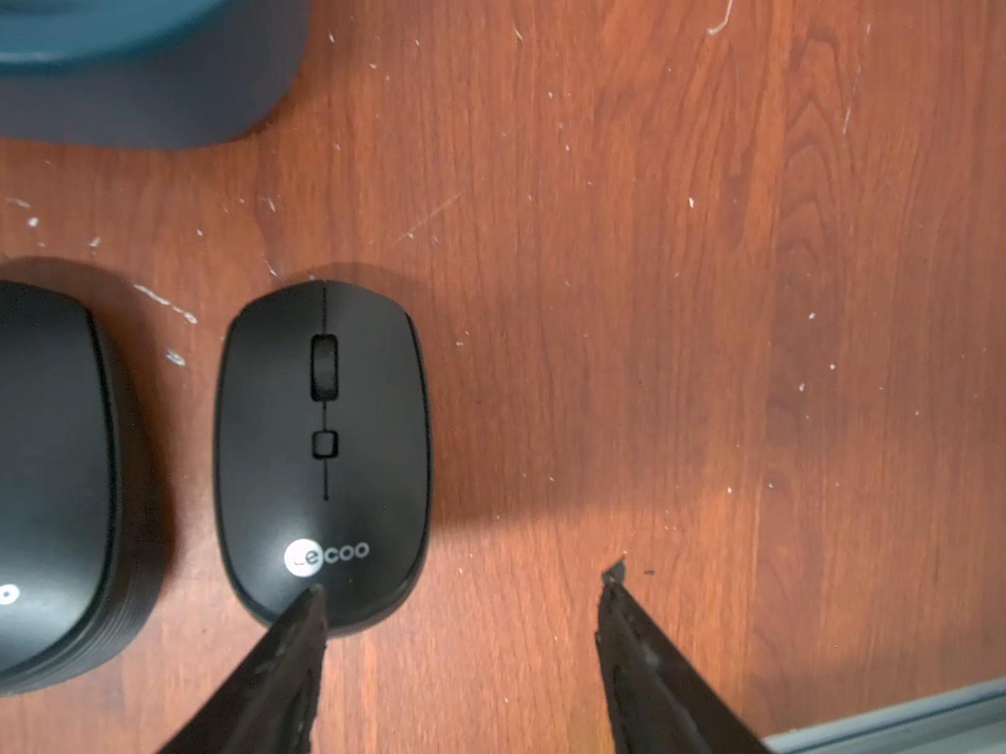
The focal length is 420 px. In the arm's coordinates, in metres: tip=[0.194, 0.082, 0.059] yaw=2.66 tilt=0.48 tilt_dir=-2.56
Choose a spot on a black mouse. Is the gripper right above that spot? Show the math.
Black mouse: at (23, 532)
Where the gripper would land: (440, 527)
Offset right in the image ≈ -0.098 m
Offset up in the image ≈ 0.017 m
Image right, in the arm's axes = (cos(yaw), sin(yaw)) = (cos(2.66), sin(2.66)) = (-0.886, 0.463)
Image up, in the arm's axes = (-sin(yaw), cos(yaw)) = (-0.463, -0.886)
Move = offset right × image right + offset up × image up = -0.098 × (-0.886, 0.463) + 0.017 × (-0.463, -0.886) = (0.079, -0.060) m
New position = tip + move = (0.194, 0.082) + (0.079, -0.060) = (0.273, 0.022) m
Distance to move = √(0.079² + (-0.060)²) = 0.099 m
Lined up (within 0.02 m)? 0.099 ≥ 0.02, so no
